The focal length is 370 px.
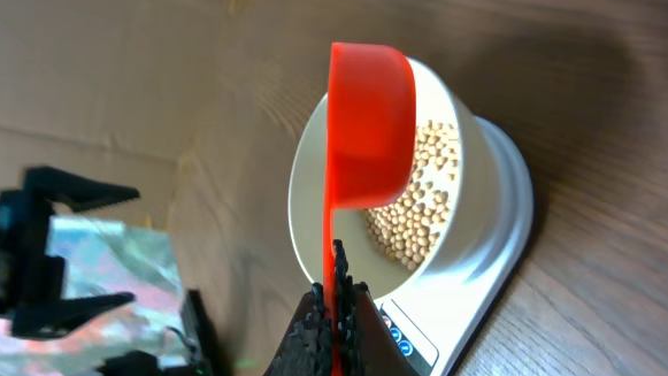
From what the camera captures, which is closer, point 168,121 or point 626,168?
point 626,168

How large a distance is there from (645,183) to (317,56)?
0.411 m

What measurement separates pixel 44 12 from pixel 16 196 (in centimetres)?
64.1

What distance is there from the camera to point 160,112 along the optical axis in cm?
91.0

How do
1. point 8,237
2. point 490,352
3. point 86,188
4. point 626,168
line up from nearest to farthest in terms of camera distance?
point 626,168 → point 490,352 → point 8,237 → point 86,188

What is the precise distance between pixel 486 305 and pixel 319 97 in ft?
1.115

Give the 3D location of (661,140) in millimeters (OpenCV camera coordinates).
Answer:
(182, -26, 209)

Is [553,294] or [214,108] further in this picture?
[214,108]

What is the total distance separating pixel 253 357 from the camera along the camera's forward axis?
52.2 centimetres

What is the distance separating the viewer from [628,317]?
8.16 inches

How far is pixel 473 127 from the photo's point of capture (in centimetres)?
21.4

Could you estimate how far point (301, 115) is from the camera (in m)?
0.530

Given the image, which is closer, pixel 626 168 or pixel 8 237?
pixel 626 168

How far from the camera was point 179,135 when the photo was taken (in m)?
0.957

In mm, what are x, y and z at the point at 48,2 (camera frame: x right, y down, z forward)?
(-568, -369, 722)

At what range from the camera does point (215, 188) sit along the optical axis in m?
0.760

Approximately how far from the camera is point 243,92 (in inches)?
28.67

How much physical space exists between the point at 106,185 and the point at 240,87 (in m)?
0.457

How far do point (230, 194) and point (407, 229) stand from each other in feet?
1.543

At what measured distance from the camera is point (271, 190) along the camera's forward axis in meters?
0.562

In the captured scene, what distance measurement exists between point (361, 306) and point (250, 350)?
518mm

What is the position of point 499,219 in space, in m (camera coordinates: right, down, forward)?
(0.105, 0.020, 0.238)

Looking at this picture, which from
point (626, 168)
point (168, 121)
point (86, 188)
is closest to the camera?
point (626, 168)
